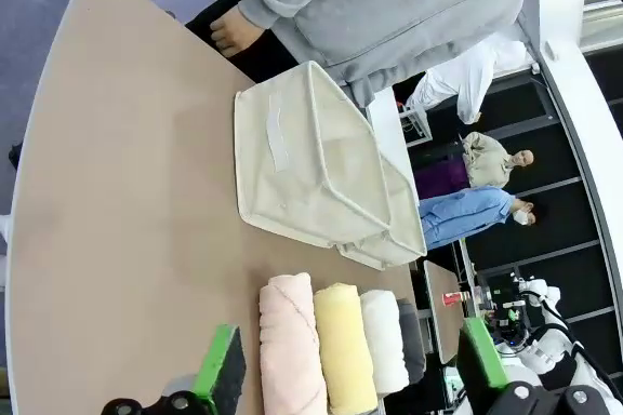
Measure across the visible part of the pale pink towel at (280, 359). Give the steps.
True size ≈ 7.1 cm
Opposite edges: (260, 361), (318, 356)
Apparent size = √((318 - 260)² + (361 - 356)²) = 58 px
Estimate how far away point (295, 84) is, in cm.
53.1
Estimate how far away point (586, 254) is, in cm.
403.8
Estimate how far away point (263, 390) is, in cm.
44.7
